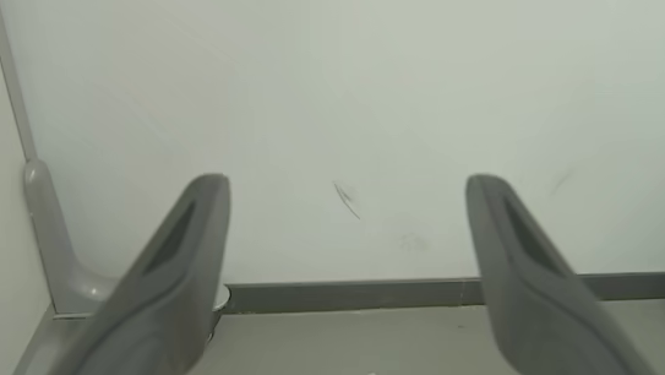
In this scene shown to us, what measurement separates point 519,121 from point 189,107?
0.366 meters

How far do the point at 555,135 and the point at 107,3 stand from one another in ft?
1.651

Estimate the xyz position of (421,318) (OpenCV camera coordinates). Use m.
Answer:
(0.120, 0.171, 0.808)

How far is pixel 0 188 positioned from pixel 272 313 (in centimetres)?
36.6

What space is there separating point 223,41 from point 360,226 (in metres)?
0.283

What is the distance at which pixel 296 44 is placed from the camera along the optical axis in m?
0.604

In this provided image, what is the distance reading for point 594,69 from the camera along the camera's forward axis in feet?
2.063

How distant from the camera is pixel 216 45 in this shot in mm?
601

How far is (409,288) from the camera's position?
804 millimetres

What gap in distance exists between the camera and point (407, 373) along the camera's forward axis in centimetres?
73.7

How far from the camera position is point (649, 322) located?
2.623 feet

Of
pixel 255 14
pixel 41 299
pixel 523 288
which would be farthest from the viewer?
pixel 41 299

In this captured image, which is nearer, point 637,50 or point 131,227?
point 637,50

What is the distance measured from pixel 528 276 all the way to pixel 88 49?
60.4 cm

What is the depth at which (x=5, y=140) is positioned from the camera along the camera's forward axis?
23.32 inches

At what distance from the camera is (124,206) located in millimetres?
706

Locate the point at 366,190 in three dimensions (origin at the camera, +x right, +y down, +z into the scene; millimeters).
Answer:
(43, 4, 712)

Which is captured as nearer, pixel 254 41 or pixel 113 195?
pixel 254 41

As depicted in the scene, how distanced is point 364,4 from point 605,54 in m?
0.269

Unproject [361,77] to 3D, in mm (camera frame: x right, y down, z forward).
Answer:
(33, -116, 628)

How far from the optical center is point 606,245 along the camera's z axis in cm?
77.9

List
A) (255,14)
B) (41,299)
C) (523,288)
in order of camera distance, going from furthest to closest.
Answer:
1. (41,299)
2. (255,14)
3. (523,288)

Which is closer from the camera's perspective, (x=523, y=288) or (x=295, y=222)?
(x=523, y=288)
